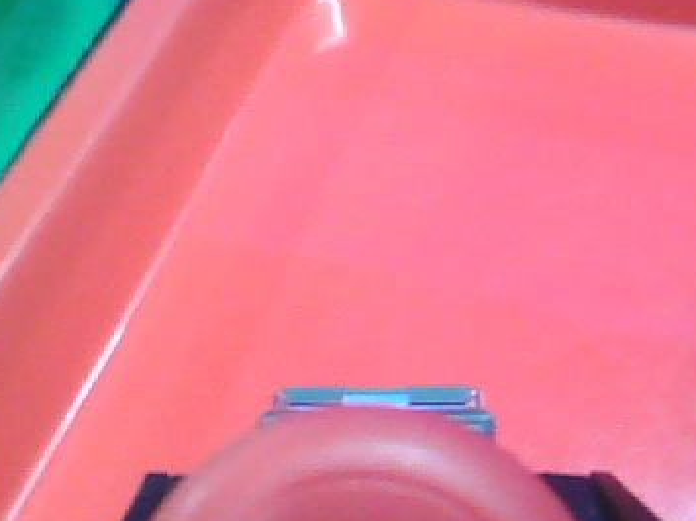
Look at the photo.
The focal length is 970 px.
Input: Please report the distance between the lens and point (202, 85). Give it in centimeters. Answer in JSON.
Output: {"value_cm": 23}
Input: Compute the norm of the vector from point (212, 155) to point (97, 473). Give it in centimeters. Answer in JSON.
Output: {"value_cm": 8}
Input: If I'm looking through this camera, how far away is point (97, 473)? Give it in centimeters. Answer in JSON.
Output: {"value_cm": 20}
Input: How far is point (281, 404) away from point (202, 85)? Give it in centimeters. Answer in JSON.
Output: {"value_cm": 9}
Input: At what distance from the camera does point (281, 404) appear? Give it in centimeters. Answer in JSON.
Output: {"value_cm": 18}
